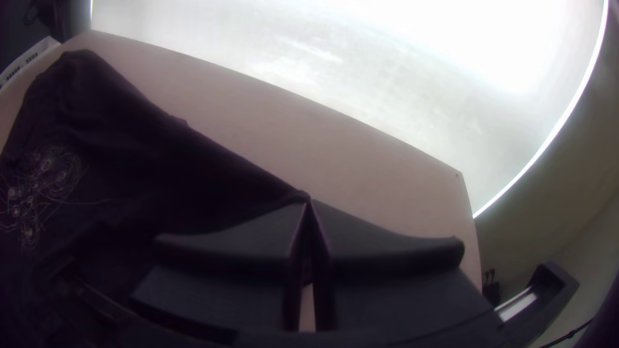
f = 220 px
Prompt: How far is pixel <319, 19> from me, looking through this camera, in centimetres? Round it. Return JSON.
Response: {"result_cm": 38}

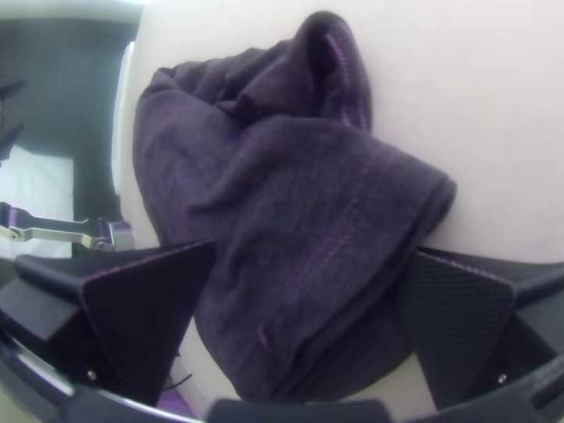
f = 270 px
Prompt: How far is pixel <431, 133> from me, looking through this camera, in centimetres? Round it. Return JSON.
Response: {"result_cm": 8}

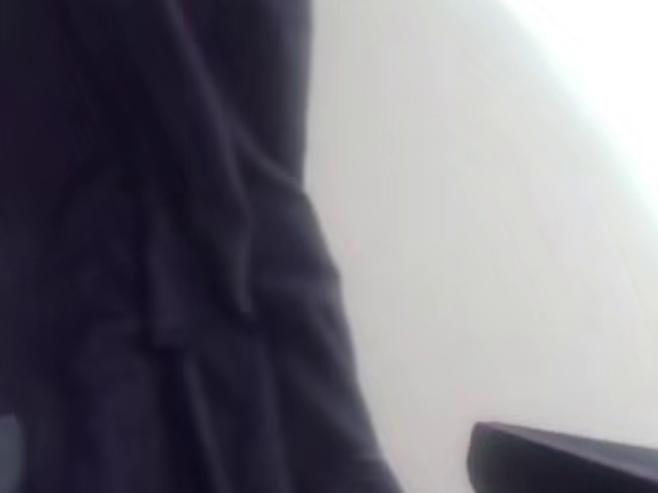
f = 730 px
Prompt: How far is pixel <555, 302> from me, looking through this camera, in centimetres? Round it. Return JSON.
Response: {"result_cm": 36}

